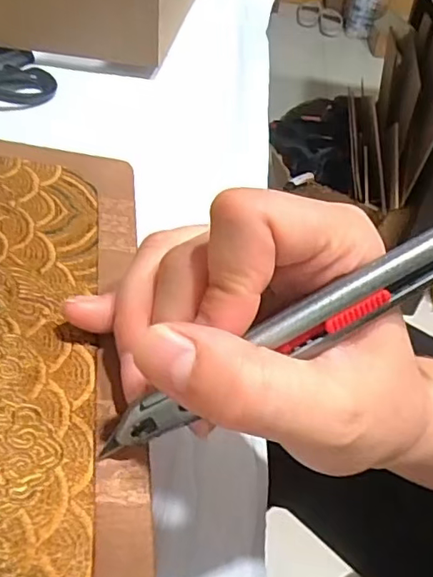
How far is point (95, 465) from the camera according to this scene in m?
0.152

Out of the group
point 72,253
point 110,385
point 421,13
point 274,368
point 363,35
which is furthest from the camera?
point 363,35

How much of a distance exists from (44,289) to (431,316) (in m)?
1.209

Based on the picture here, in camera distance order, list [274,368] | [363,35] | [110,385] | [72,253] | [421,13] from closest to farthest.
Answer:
[274,368], [110,385], [72,253], [421,13], [363,35]

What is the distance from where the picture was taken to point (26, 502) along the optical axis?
0.140m

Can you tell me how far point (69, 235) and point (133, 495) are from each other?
9.4cm

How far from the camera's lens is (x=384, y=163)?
108.9cm

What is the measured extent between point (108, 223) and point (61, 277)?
3.6 centimetres

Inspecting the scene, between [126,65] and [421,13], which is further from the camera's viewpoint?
[421,13]

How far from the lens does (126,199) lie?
8.87 inches

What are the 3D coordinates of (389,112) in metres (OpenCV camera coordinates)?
(0.395, -0.402, 1.216)

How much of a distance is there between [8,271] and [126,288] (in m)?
0.044

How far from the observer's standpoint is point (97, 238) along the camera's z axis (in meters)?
0.203

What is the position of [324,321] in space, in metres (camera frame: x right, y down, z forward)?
(0.030, 0.009, 0.153)

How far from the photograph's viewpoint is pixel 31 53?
0.428 metres

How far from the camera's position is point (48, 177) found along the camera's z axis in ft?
0.711

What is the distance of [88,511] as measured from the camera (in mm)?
142

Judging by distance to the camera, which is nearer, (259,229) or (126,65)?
(259,229)

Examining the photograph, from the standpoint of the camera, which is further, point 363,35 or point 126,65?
point 363,35

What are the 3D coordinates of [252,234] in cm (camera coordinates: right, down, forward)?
(0.9, -1.4, 14.1)

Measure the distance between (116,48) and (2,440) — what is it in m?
0.342

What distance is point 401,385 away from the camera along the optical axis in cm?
16.8

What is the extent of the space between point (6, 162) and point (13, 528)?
13.7cm
